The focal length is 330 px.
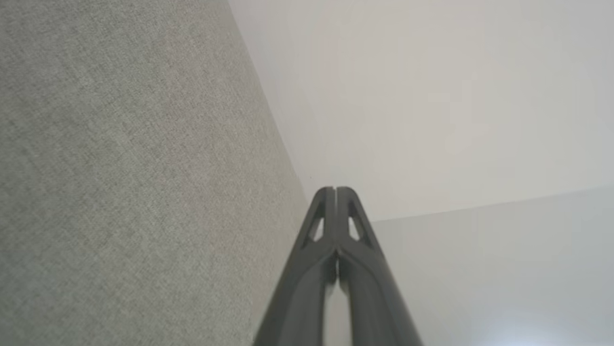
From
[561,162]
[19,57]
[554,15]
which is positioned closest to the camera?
[19,57]

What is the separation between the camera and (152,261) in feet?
0.658

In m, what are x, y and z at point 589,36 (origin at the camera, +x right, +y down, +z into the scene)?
(0.431, -0.207, 0.443)

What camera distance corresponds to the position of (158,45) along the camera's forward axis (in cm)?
23.0

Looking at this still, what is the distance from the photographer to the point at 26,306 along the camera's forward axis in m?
0.143

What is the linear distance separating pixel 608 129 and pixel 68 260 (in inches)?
29.31

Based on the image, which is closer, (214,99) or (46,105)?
(46,105)

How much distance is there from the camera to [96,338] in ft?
0.546

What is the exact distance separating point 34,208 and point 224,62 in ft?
0.695

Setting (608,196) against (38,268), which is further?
(608,196)

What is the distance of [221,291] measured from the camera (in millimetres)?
252

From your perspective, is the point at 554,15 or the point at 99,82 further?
the point at 554,15

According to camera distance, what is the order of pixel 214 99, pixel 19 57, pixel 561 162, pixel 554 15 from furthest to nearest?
pixel 561 162, pixel 554 15, pixel 214 99, pixel 19 57

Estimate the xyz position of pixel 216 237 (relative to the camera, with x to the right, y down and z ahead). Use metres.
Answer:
(-0.065, 0.046, 0.254)

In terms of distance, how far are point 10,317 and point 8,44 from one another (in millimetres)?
110

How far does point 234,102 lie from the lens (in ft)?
1.046

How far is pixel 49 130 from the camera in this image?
0.511ft

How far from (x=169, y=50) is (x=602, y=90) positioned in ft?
2.098

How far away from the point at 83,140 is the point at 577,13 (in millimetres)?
611

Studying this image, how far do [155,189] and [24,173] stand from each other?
6.9 cm

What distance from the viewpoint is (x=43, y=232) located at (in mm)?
150

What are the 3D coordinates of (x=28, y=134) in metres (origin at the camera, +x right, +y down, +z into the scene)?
(-0.118, -0.016, 0.148)

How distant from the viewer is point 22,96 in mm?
147
